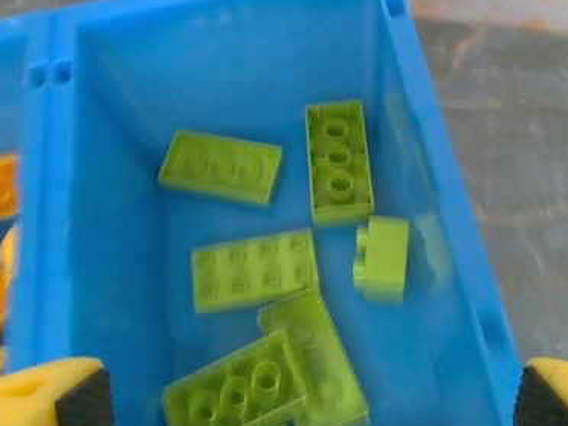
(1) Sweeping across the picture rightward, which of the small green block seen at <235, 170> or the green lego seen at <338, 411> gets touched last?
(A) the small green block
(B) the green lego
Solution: B
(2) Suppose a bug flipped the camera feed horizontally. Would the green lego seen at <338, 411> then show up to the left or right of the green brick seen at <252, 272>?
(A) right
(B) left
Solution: B
